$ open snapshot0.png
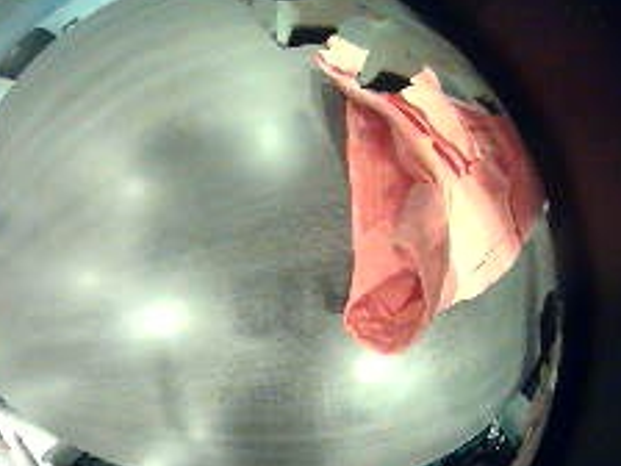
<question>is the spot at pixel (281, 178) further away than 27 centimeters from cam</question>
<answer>No</answer>
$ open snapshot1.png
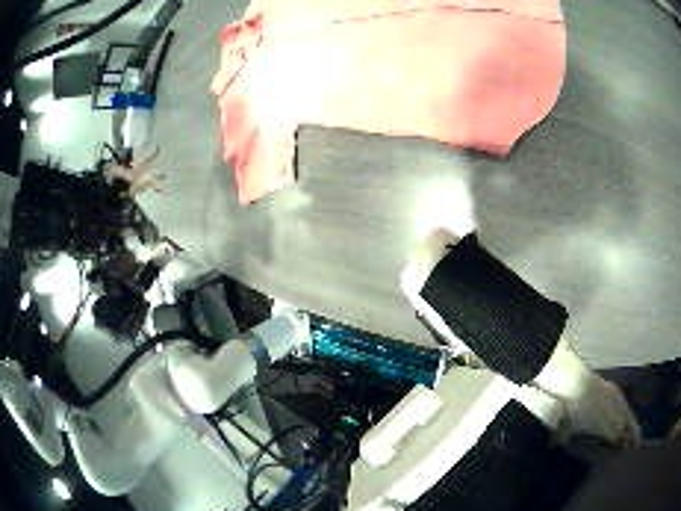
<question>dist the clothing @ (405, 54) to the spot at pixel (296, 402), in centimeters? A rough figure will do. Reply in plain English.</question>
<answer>72 centimeters or so.</answer>
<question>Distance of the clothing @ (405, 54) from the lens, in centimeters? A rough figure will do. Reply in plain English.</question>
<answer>It's 22 centimeters away.</answer>
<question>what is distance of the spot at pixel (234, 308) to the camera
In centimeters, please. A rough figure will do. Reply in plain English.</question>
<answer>Its depth is about 207 centimeters.</answer>
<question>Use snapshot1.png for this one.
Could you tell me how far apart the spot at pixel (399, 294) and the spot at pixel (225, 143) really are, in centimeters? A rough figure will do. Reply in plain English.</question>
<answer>About 45 centimeters, straight-line.</answer>
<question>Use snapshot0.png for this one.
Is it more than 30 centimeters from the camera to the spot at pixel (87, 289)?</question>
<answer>No</answer>
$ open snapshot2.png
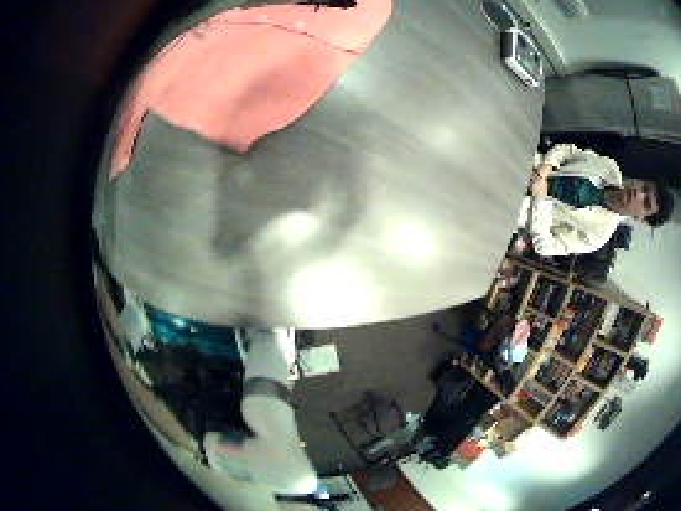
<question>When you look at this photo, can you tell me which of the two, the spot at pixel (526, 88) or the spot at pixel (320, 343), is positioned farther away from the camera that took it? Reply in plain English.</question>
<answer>My answer is the spot at pixel (320, 343).</answer>
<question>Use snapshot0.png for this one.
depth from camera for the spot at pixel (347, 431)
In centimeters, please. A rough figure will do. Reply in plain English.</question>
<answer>The spot at pixel (347, 431) sits about 16 centimeters away.</answer>
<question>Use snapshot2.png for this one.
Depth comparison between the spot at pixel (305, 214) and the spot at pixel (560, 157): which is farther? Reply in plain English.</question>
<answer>The spot at pixel (560, 157) is more distant.</answer>
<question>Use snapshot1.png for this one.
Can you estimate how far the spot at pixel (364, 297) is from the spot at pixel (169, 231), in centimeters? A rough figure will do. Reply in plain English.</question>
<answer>~82 centimeters</answer>
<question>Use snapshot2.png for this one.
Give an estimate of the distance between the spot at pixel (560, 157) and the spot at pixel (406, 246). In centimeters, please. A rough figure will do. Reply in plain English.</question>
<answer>Roughly 101 centimeters in a straight line.</answer>
